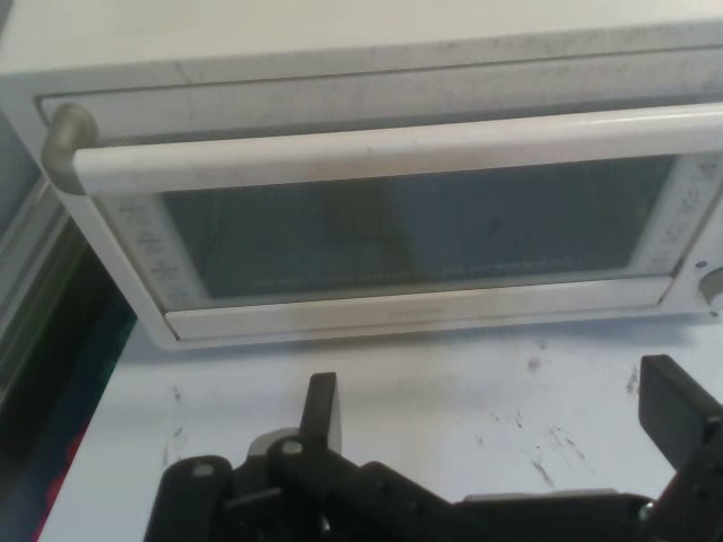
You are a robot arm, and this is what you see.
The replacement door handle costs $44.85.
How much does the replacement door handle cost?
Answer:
$44.85
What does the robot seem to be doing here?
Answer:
Possibly approaching the oven door to open it
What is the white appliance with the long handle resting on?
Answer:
It is resting on a white, scuffed surface.
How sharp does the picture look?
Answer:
Somewhat soft and hazy
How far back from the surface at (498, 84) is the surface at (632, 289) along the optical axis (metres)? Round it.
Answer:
0.18 m
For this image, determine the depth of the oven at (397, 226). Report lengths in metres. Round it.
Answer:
0.48 m
